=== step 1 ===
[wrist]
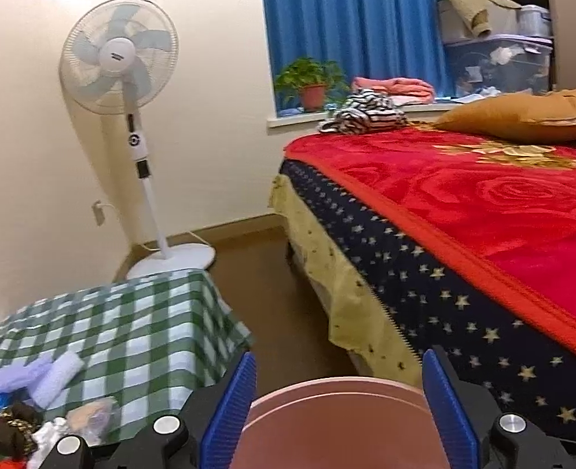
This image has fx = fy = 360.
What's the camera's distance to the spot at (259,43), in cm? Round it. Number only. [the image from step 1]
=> 142
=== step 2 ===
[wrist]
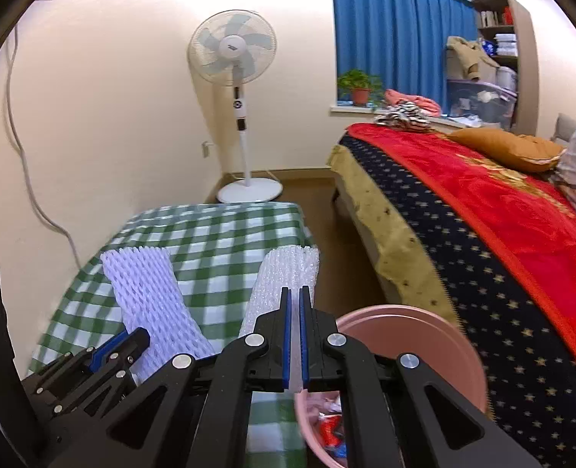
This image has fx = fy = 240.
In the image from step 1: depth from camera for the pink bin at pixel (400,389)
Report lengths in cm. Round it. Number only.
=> 30
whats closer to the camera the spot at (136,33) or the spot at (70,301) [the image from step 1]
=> spot at (70,301)
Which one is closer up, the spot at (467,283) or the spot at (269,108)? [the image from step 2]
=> spot at (467,283)
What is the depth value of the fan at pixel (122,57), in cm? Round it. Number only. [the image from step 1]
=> 102
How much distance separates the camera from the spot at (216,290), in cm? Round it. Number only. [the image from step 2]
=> 34
